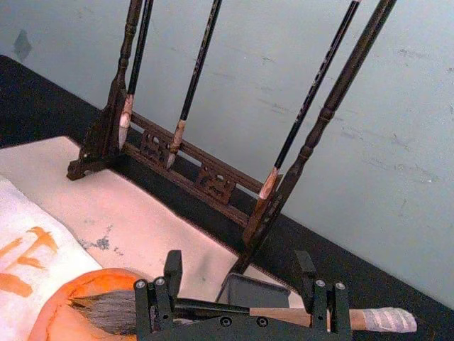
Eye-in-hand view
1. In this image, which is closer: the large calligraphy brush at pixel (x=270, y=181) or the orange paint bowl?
the orange paint bowl
